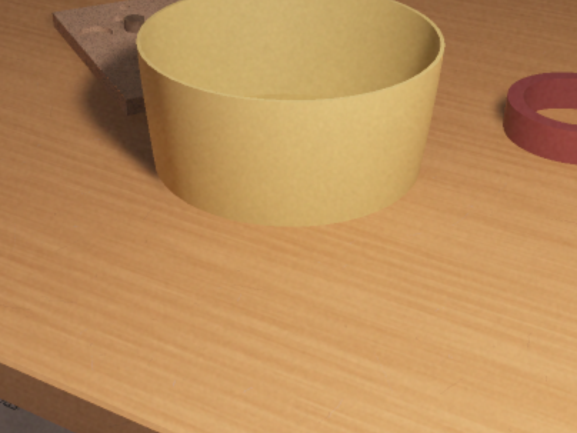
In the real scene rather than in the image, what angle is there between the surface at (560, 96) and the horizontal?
90°

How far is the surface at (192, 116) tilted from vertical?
4°

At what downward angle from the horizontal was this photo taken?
32°

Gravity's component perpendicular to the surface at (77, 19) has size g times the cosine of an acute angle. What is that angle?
0°

